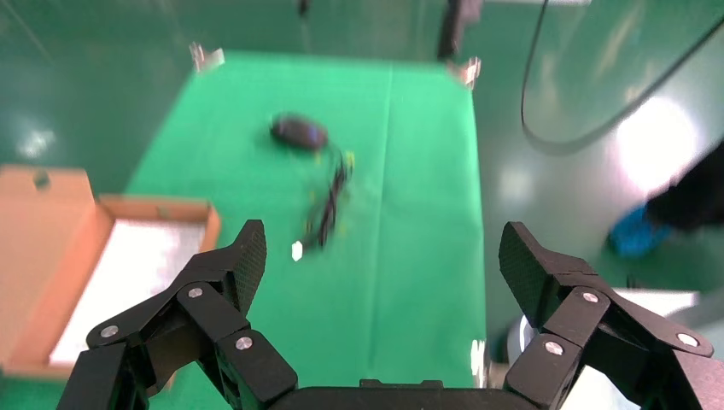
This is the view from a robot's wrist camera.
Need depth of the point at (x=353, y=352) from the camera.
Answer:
Roughly 17.8 inches.
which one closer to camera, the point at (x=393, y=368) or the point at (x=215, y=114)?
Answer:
The point at (x=393, y=368).
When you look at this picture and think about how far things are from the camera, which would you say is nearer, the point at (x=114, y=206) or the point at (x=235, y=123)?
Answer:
The point at (x=114, y=206).
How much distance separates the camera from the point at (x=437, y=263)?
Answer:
Roughly 20.0 inches.
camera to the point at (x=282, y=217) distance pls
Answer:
Roughly 21.4 inches.
